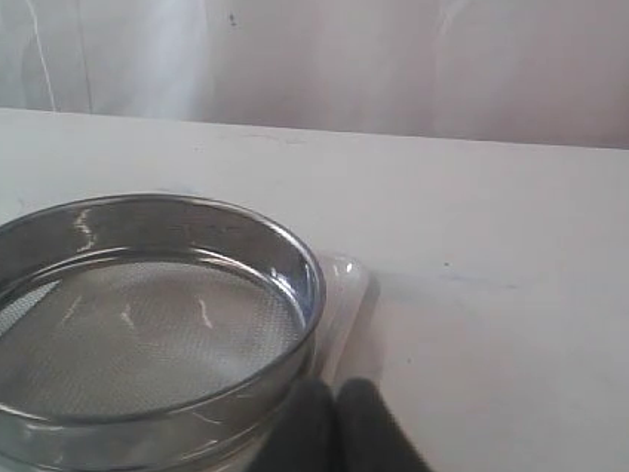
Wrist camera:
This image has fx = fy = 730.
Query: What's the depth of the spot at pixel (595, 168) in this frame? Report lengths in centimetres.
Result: 64.0 cm
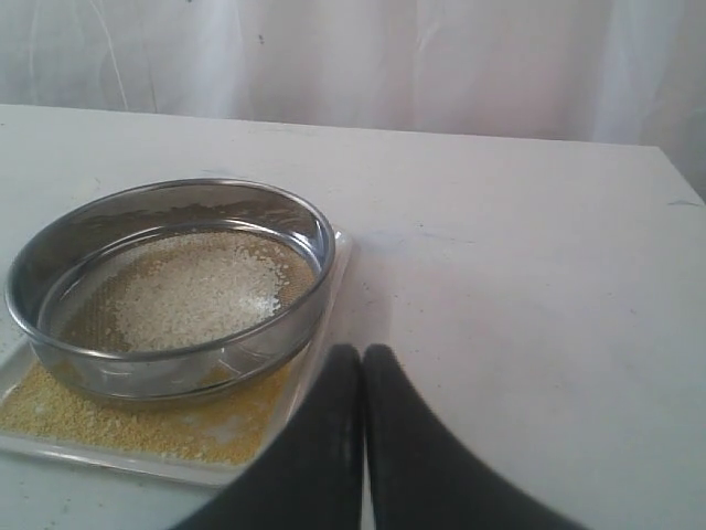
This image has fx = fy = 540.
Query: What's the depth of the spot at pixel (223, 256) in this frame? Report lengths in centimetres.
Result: 43.7 cm
